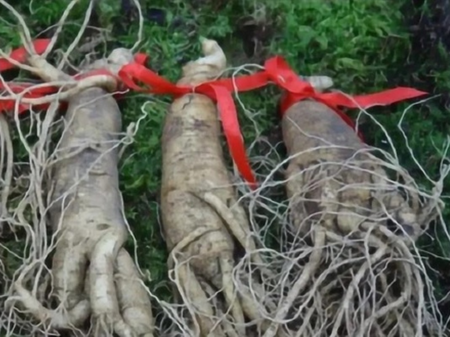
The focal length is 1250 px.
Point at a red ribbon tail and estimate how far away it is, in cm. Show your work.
Position in the image: (233, 134)
Edge pixels: (219, 85), (251, 187)
Size in the image = √((251 - 219)² + (187 - 85)²) = 107 px
True size ≈ 4.4 cm
Distance = focal length × true size / size in the image = 1250 × 4.4 / 107 = 51.4 cm
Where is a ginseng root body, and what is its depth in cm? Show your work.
Position in the image: (339, 175)
Edge pixels: (284, 114), (402, 235)
Size in the image = √((402 - 284)² + (235 - 114)²) = 169 px
True size ≈ 6.7 cm
Distance = focal length × true size / size in the image = 1250 × 6.7 / 169 = 49.6 cm
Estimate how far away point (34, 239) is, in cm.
48.0
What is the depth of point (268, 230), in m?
0.505
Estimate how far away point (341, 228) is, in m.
0.479
